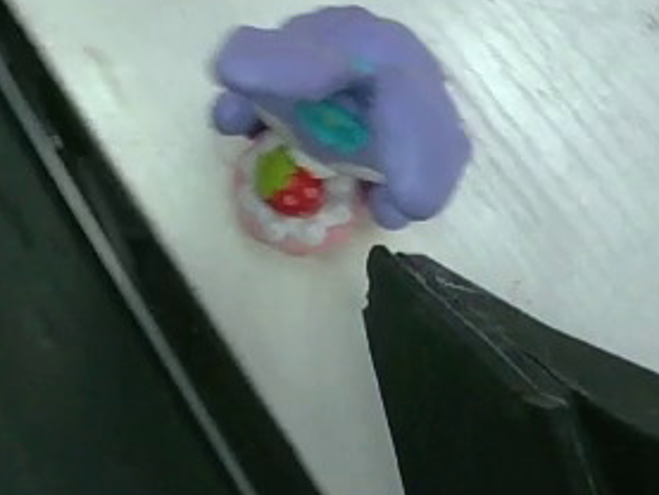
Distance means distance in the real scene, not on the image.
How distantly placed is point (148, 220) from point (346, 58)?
0.292ft

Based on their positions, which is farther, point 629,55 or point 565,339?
point 629,55

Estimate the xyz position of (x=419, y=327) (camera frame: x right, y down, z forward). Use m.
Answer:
(0.010, 0.009, 0.120)

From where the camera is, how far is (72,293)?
0.211m

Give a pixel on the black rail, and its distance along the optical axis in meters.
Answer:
(141, 258), 0.211 meters

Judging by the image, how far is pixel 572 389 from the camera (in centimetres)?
9.1

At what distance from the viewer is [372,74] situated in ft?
0.449

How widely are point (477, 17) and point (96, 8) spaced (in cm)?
8.5

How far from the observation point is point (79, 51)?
0.209m

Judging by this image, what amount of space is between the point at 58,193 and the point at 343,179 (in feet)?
0.228

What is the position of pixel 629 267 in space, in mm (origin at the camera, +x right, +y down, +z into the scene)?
(61, 3, 210)

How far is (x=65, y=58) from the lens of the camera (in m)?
0.209

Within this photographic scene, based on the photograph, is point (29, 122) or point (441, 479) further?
point (29, 122)

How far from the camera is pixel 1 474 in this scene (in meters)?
0.212

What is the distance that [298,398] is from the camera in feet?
0.696

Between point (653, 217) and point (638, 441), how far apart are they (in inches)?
5.56

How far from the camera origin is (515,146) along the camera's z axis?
20.9 cm

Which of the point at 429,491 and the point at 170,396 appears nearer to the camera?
the point at 429,491
